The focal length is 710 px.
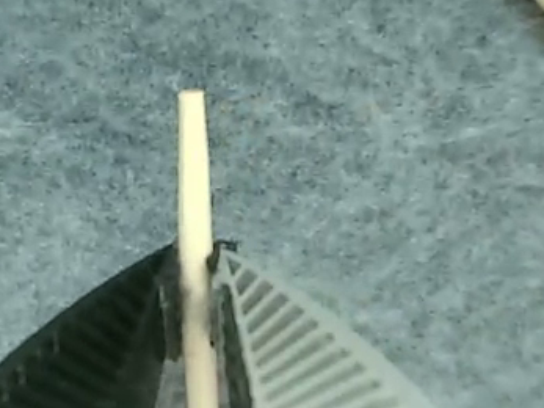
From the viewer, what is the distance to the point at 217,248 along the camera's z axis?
125 mm

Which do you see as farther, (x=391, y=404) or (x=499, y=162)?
(x=499, y=162)

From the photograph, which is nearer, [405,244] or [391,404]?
[391,404]

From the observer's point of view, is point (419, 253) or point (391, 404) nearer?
point (391, 404)

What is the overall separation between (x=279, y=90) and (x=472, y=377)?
68 mm

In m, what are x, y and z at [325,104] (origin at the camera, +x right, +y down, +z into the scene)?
(0.010, -0.018, 0.132)

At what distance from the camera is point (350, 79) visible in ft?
0.43

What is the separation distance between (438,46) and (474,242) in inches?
1.48

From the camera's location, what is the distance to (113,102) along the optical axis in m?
0.13

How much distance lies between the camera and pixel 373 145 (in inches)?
5.26

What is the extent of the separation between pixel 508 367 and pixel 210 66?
8.2 centimetres

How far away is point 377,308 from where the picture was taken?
0.14 m

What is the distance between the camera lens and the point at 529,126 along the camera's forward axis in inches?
5.27

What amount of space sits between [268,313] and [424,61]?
0.180ft

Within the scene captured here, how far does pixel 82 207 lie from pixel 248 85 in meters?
0.04

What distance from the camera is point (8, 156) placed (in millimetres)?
132

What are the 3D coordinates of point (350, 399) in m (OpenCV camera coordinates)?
(0.010, 0.025, 0.092)

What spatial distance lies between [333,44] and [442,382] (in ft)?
0.23

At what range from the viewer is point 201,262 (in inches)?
5.01

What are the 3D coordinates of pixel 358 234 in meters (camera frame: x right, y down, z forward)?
(0.016, 0.006, 0.138)

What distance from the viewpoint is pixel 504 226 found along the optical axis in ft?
0.45
